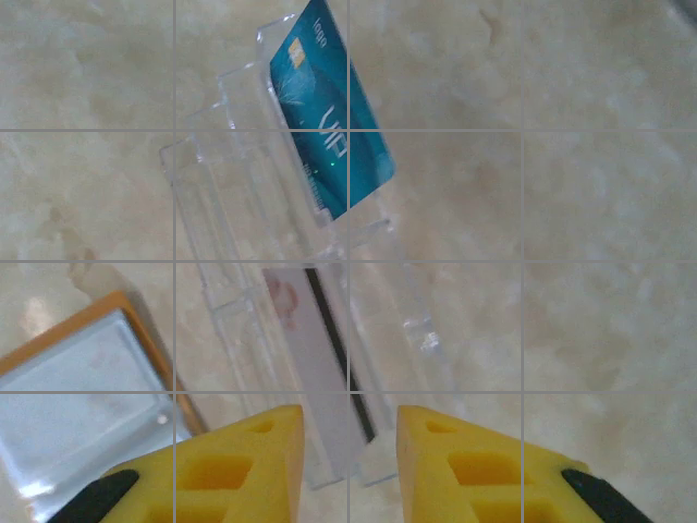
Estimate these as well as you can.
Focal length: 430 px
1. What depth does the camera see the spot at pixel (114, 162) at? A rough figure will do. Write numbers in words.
two hundred seventy-six millimetres
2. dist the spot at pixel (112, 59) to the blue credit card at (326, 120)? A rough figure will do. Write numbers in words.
one hundred ninety-seven millimetres
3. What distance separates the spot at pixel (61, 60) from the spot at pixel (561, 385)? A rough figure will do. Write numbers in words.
three hundred eighty-seven millimetres
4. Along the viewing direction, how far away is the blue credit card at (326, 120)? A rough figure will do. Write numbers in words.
one hundred eighty-six millimetres
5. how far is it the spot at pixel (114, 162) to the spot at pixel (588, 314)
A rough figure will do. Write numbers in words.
three hundred fifteen millimetres
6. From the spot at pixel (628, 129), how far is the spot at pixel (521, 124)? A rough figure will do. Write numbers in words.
seventy-two millimetres
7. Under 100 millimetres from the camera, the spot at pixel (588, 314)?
no
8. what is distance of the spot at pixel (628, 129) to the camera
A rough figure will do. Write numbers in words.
two hundred eighty-two millimetres
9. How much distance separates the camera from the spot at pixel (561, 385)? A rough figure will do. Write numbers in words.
two hundred fifty-six millimetres
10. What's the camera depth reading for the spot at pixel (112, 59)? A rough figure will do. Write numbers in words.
two hundred eighty-eight millimetres
